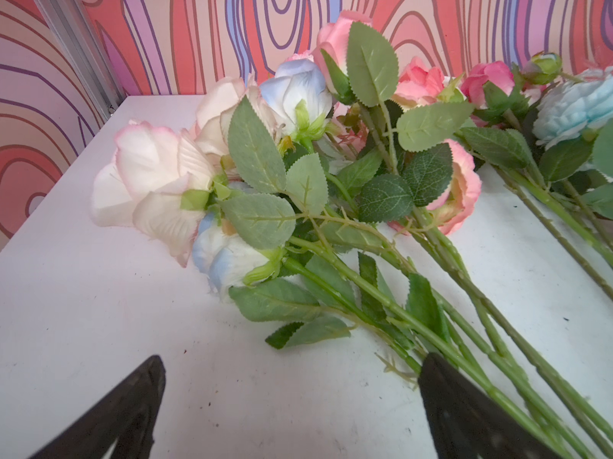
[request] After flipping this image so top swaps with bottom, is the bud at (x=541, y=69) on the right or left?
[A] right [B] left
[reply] A
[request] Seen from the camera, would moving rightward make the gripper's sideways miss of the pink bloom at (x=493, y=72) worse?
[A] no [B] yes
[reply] A
